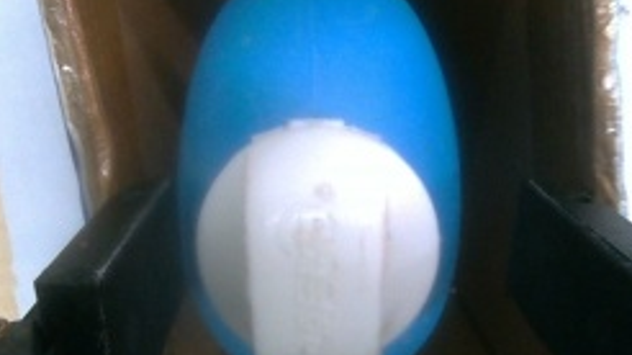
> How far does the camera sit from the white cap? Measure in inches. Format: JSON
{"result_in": 2.6}
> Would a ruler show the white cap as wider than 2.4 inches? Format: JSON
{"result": false}
